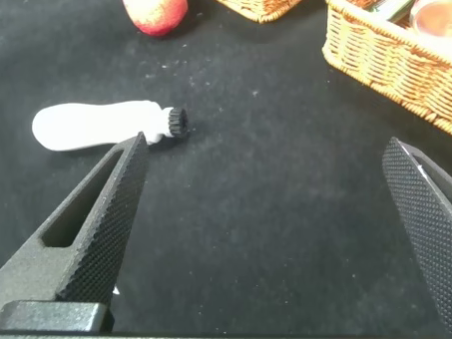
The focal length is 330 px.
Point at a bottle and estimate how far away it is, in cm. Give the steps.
Pixel: (74, 126)
Edges: (32, 127), (186, 122)
Apparent span = sqrt((186 - 32)^2 + (127 - 122)^2) = 154 px
Real span ≈ 15.1 cm
Depth = focal length * real span / apparent span = 330 * 15.1 / 154 = 32.4 cm
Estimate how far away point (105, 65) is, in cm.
38.7
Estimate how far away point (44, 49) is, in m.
0.427
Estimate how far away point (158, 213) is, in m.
0.275
